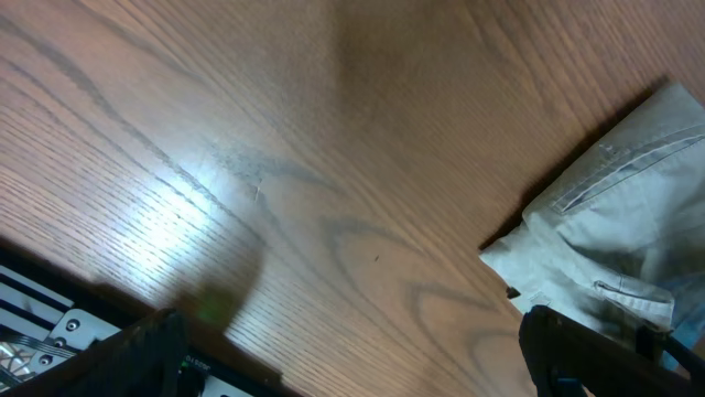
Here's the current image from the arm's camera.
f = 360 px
For the fingertips to be even with the cloth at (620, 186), the arm must advance 227 mm.
To reach the cloth, the hand has to go right.
